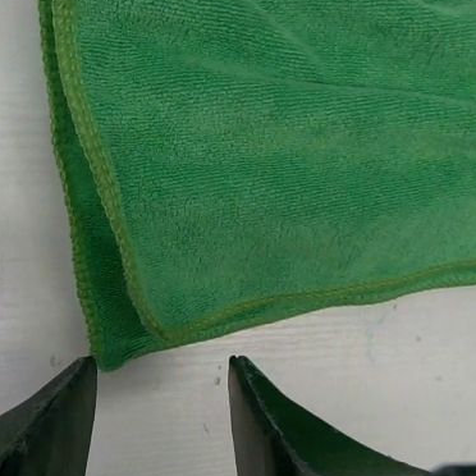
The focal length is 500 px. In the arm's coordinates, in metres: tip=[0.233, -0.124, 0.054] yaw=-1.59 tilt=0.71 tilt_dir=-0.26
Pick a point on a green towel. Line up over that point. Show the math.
Green towel: pixel (283, 142)
Spot straight below the gripper: (149, 337)
Error right in the picture ≈ 0.047 m
Error up in the picture ≈ 0.068 m
Picture right, in the arm's axes = (cos(yaw), sin(yaw)) = (cos(-1.59), sin(-1.59)) = (-0.019, -1.000)
Picture up, in the arm's axes = (-sin(yaw), cos(yaw)) = (1.000, -0.019)
Move = error right × picture right + error up × picture up = 0.047 × (-0.019, -1.000) + 0.068 × (1.000, -0.019) = (0.067, -0.048) m
Goal = tip + move = (0.233, -0.124) + (0.067, -0.048) = (0.300, -0.172) m
Distance to move = √(0.067² + (-0.048)²) = 0.082 m
Lined up before the move (within 0.02 m)? 0.082 ≥ 0.02, so no
